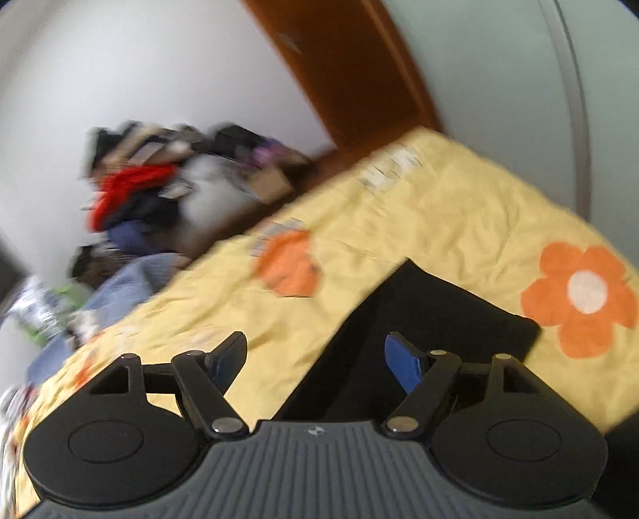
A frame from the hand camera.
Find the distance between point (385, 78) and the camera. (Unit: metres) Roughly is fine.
1.81 metres
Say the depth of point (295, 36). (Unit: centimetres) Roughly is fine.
156 centimetres
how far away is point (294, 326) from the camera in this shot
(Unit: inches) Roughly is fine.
10 inches
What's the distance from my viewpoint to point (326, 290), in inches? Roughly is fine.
10 inches
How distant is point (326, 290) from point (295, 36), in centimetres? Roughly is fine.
207 centimetres
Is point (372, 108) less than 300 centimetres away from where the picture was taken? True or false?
true
